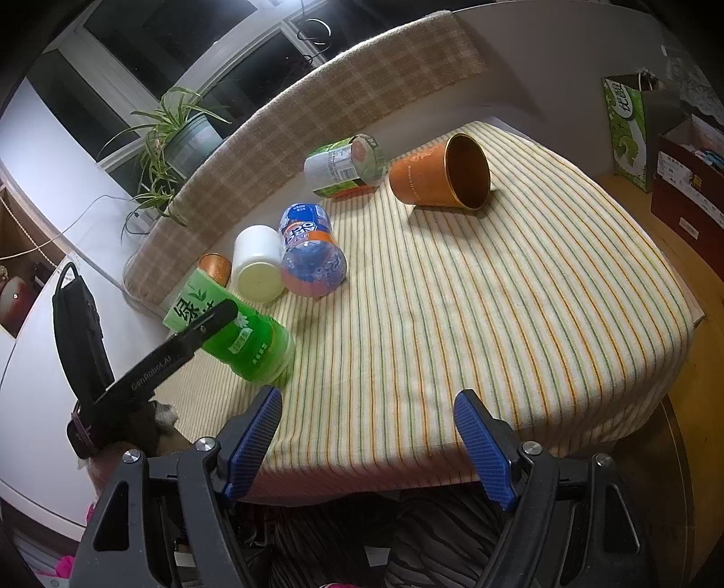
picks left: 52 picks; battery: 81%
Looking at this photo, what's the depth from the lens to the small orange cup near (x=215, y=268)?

Roughly 46.5 cm

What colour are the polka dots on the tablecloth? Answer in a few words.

It has stripes, not polka dots.

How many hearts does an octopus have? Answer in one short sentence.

An octopus has three hearts.

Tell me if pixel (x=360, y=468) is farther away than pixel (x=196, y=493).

Yes

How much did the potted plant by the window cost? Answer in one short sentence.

I can't tell the plant's price from a photo.

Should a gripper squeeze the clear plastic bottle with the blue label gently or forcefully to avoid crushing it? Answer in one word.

Gently

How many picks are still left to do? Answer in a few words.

52 picks

